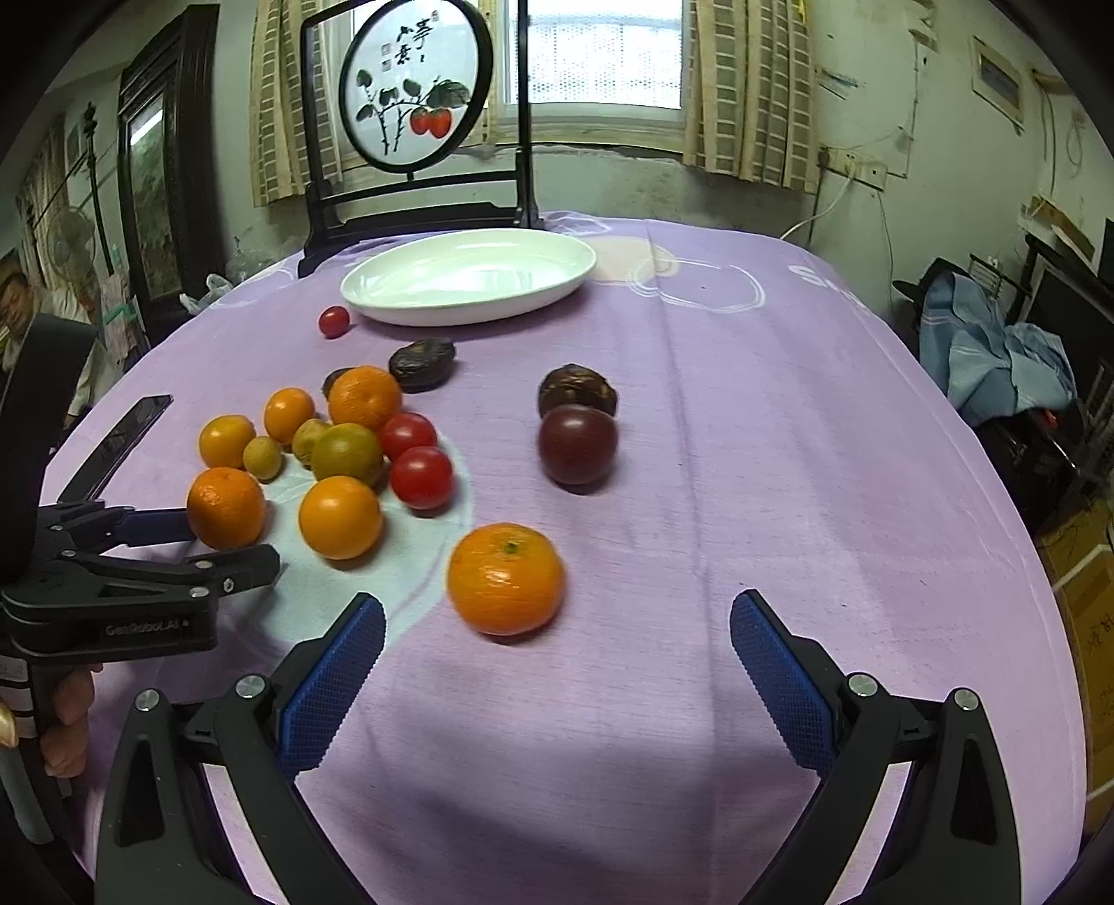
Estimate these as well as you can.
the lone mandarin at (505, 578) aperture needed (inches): 1.7
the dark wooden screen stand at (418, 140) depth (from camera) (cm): 42.9
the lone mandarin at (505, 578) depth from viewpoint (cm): 14.1
